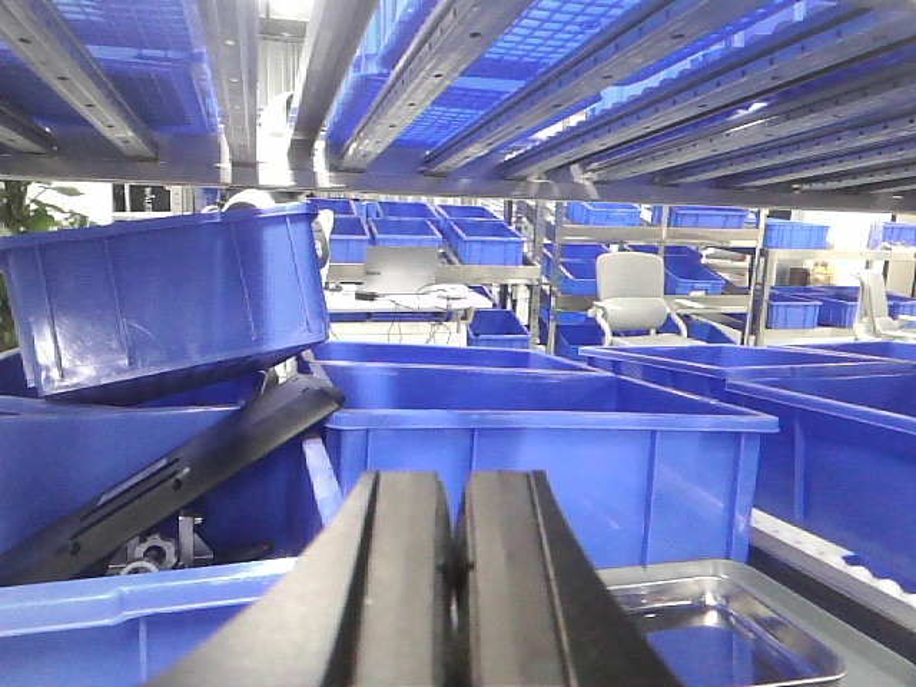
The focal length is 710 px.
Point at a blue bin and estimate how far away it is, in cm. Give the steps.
Position in the image: (148, 308)
Edges: (154, 219), (177, 389)
Size in pixels = √((177 − 154)² + (389 − 219)²) = 172 px
Physical size ≈ 20.0 cm
Distance from the camera = focal length × physical size ÷ size in pixels = 710 × 20.0 ÷ 172 = 82.6 cm
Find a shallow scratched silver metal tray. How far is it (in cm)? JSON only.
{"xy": [730, 629], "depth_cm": 63.8}
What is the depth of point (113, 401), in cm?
82.6
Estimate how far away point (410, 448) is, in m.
0.668
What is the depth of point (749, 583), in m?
0.684
